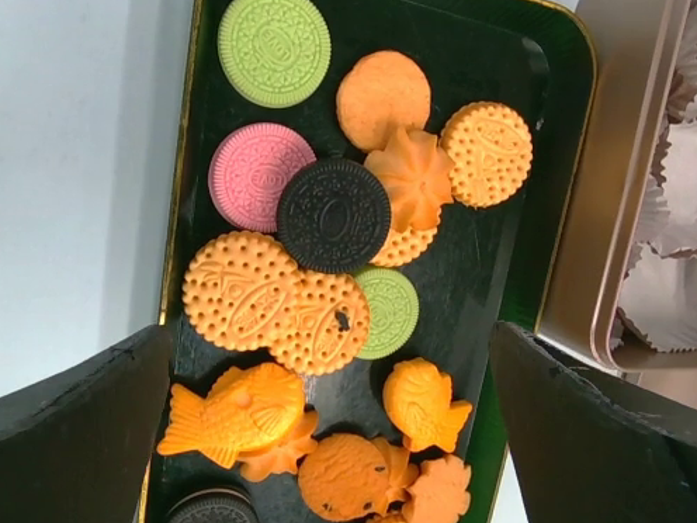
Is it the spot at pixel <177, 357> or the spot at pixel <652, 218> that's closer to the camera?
the spot at pixel <177, 357>

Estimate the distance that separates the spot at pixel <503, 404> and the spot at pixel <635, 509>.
approx. 6.0 centimeters

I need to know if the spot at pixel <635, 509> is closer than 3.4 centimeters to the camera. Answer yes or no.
no

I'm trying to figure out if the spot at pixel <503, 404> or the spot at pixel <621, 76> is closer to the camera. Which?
the spot at pixel <503, 404>

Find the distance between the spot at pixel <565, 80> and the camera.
approx. 26.5 centimeters

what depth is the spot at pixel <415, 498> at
approx. 27.6 centimeters

